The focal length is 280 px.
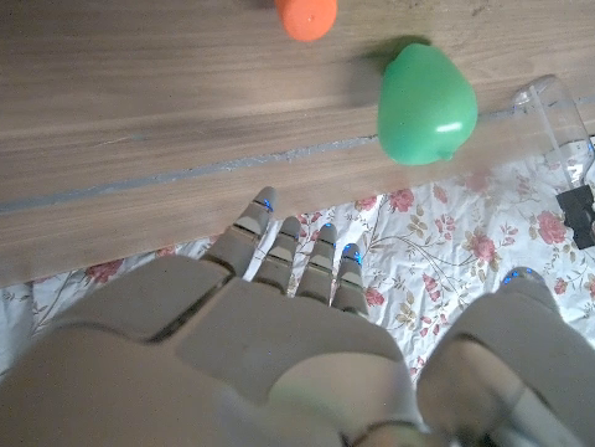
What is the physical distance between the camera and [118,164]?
0.244 metres

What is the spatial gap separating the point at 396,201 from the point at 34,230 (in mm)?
551

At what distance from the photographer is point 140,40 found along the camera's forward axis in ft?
0.495

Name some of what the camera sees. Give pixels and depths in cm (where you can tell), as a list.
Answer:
- green ball (427, 102): 17.0 cm
- clear spray bottle (560, 138)
- small orange cap (308, 16)

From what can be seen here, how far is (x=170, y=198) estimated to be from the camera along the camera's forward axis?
326mm

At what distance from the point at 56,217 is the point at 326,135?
271 millimetres

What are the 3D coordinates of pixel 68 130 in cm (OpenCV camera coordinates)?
(-14.0, -5.3, 19.8)

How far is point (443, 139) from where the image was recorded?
17.9 cm

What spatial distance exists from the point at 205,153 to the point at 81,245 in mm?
240

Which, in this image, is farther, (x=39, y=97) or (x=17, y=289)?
(x=17, y=289)

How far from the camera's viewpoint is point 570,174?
272 millimetres

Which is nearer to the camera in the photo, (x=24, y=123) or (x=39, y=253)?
(x=24, y=123)

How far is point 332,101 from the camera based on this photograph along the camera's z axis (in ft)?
0.759

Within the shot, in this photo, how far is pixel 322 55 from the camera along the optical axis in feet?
0.601

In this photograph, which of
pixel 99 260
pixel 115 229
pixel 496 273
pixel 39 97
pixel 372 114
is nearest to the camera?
pixel 39 97

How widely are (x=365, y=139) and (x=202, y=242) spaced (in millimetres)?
340

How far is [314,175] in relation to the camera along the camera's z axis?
1.241 feet

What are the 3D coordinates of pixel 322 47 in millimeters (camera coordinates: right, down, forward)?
(18, -102, 178)
